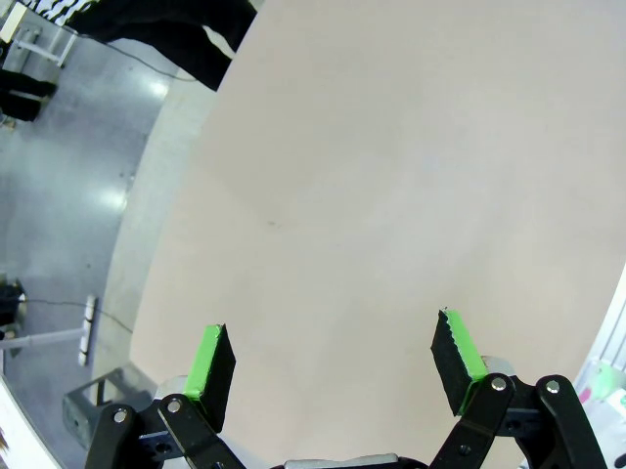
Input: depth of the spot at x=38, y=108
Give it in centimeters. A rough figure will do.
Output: 227 centimeters
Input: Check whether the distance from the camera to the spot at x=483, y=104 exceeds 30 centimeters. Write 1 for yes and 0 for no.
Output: 1
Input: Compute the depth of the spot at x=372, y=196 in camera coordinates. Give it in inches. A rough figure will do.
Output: 16 inches
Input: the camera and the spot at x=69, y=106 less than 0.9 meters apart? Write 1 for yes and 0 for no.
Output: 0
